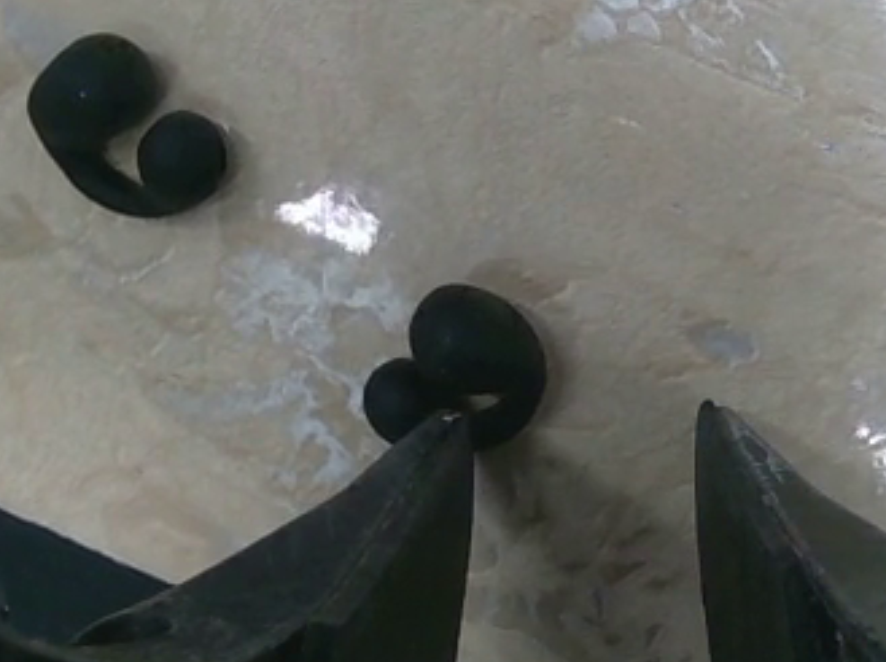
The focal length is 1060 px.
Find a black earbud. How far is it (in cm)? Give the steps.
Location: (95, 92)
Edges: (53, 62), (196, 205)
Size in pixels = sqrt((196 - 53)**2 + (205 - 62)**2) = 202 px
Real size ~ 2.6 cm
Depth = focal length * real size / size in pixels = 1060 * 2.6 / 202 = 13.6 cm
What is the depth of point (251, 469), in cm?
16.3
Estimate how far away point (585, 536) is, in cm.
15.9
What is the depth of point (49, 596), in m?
0.17
